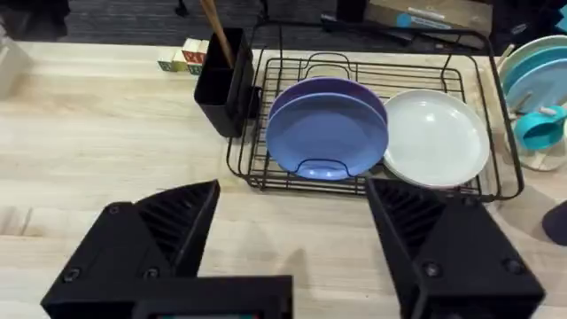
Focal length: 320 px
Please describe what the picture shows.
A black gripper is positioned above a light wooden table, facing a black wire dish rack that holds blue, purple and white dishes, with more dishes and a teal cup at the right.
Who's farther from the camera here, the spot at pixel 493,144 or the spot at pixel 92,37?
spot at pixel 92,37
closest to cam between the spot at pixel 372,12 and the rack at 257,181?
rack at 257,181
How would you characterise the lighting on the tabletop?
Bright and fairly even.
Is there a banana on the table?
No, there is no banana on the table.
